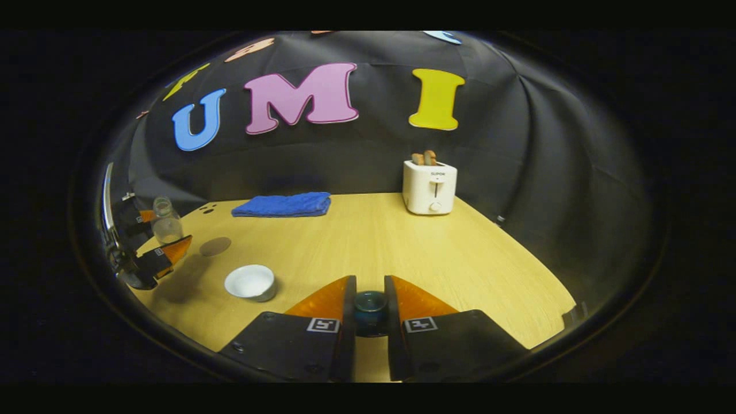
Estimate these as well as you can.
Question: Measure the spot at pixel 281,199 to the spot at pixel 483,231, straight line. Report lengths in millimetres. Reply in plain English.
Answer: Between the spot at pixel 281,199 and the spot at pixel 483,231, the distance is 610 millimeters.

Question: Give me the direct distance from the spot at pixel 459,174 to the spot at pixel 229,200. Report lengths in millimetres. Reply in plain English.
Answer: A straight line from the spot at pixel 459,174 to the spot at pixel 229,200 would be 944 millimeters long.

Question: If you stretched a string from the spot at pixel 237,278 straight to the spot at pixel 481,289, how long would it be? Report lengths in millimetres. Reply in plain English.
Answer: Between the spot at pixel 237,278 and the spot at pixel 481,289, the distance is 372 millimeters.

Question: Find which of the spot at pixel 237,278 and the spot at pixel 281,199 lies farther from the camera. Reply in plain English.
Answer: Between the spot at pixel 281,199 and the spot at pixel 237,278, the one that lies farther from the camera is the spot at pixel 281,199.

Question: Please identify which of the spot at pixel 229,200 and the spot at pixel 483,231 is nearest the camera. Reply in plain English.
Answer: The spot at pixel 229,200 and the spot at pixel 483,231 differ in depth, and the closer of them is the spot at pixel 483,231.

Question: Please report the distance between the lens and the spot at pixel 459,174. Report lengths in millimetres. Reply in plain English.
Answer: In this image, the depth of the spot at pixel 459,174 is roughly 535 millimeters.

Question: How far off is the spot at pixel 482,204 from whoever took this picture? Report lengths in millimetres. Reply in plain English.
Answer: Measured from the camera, the spot at pixel 482,204 is 608 millimeters away.

